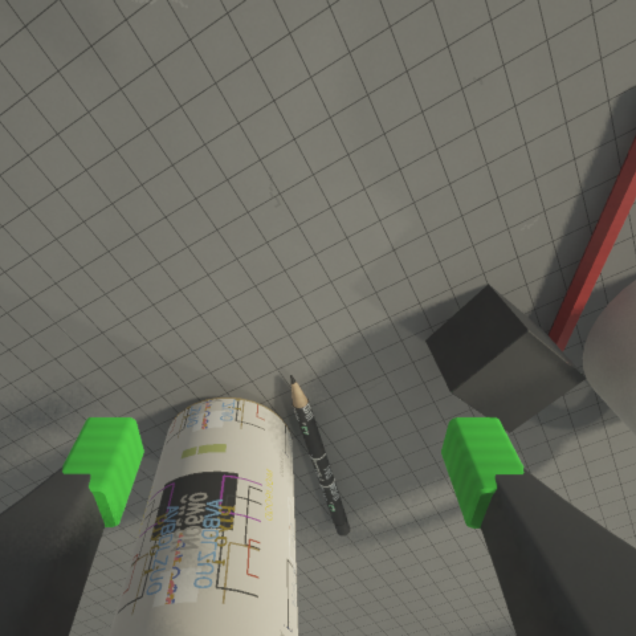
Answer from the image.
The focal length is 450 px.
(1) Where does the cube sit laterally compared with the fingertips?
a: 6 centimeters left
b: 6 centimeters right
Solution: b
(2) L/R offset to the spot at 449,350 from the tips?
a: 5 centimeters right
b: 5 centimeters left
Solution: a
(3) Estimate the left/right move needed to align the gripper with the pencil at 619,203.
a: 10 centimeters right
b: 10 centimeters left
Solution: a
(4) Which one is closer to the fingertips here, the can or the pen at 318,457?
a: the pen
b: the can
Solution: b
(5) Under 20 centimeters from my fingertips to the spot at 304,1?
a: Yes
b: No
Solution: a
